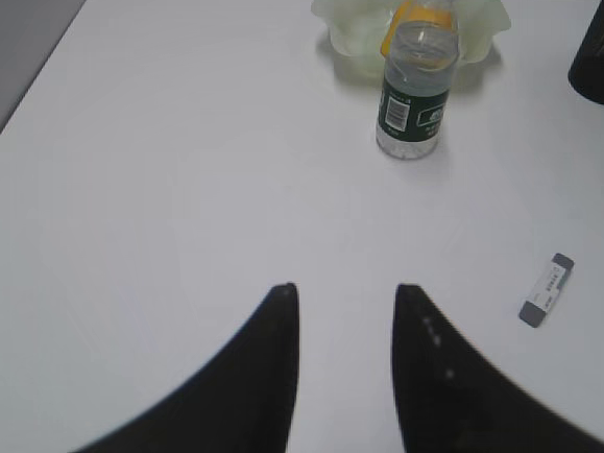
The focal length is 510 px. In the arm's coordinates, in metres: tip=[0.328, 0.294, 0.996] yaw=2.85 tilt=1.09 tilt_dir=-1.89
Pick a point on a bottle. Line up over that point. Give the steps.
Bottle: at (423, 38)
Spot straight below the gripper: below the picture
Gap right in the picture ≈ 0.068 m
Gap up in the picture ≈ 0.293 m
Picture right, in the arm's axes = (cos(yaw), sin(yaw)) = (cos(2.85), sin(2.85)) = (-0.958, 0.287)
Picture up, in the arm's axes = (-sin(yaw), cos(yaw)) = (-0.287, -0.958)
Move = gap right * picture right + gap up * picture up = 0.068 * (-0.958, 0.287) + 0.293 * (-0.287, -0.958) = (-0.149, -0.261) m
Target = tip + move = (0.328, 0.294) + (-0.149, -0.261) = (0.179, 0.033) m
Distance to move = sqrt((-0.149)^2 + (-0.261)^2) = 0.301 m
Lined up before the move (within 0.02 m)? 0.301 >= 0.02, so no
